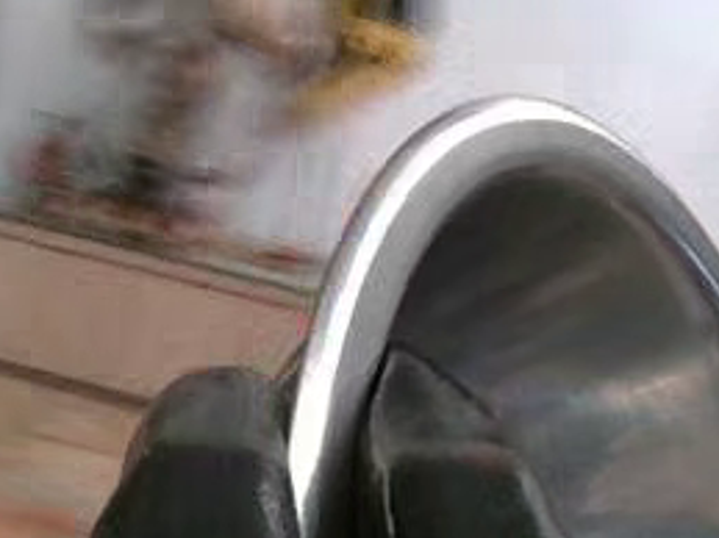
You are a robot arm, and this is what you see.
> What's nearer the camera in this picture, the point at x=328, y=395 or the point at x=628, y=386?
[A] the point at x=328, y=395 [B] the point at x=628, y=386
A
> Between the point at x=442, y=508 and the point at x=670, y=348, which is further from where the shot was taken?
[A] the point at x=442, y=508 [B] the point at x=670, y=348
B
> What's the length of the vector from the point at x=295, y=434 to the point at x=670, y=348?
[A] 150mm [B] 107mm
B
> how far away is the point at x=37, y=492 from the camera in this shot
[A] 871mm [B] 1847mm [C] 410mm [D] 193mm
A
